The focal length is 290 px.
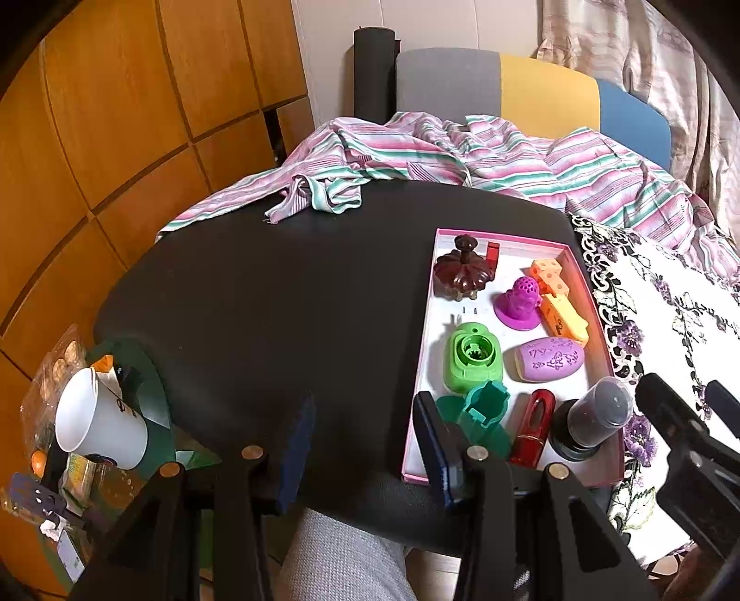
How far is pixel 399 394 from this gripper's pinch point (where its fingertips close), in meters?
0.125

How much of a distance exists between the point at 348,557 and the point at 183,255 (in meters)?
0.561

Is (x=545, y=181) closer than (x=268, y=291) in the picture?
No

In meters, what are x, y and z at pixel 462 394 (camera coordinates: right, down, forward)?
(0.080, 0.058, 0.216)

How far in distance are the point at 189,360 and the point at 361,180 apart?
46.0cm

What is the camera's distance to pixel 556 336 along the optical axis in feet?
0.814

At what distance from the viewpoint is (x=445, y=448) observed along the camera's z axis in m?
0.079

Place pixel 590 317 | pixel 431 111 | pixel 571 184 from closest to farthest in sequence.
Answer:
pixel 590 317, pixel 571 184, pixel 431 111

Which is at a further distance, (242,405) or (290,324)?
(290,324)

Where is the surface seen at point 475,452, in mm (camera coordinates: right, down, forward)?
(34, 39, 76)

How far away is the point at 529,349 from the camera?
22.2 cm

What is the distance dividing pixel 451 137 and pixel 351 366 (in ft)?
2.623

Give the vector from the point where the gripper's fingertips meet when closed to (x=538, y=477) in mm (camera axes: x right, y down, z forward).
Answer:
(53, 12, -66)

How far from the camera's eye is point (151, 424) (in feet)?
0.825

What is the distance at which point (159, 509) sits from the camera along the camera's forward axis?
0.046 meters

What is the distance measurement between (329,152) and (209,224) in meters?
0.316

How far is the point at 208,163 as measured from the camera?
709 mm

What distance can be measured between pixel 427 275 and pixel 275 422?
0.788ft

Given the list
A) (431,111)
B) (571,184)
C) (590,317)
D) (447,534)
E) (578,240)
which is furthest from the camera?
(431,111)

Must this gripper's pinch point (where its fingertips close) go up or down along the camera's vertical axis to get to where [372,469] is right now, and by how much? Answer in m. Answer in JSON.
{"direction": "down", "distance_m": 0.083}

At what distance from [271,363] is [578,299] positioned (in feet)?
1.168

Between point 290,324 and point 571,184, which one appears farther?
point 571,184

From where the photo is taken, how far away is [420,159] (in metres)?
0.571

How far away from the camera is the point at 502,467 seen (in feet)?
0.219

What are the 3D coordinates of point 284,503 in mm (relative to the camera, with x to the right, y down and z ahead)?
(-21, 49, 63)

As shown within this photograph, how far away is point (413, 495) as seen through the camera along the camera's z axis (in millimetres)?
190

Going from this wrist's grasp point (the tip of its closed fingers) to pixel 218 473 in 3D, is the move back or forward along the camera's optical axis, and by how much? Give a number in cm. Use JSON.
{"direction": "back", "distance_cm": 6.7}
